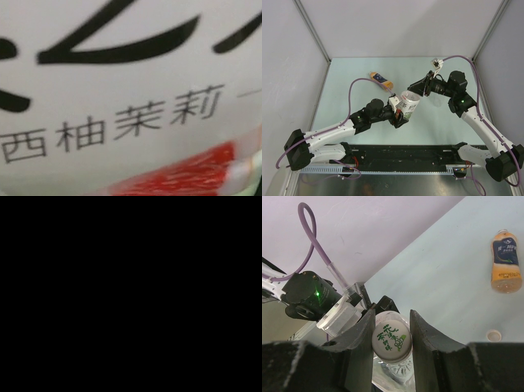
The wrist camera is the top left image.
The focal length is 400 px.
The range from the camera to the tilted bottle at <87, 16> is 46 mm.
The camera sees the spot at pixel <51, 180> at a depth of 64 mm.
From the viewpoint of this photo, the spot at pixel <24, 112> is 54 mm away.
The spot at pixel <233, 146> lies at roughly 71 mm from the camera.
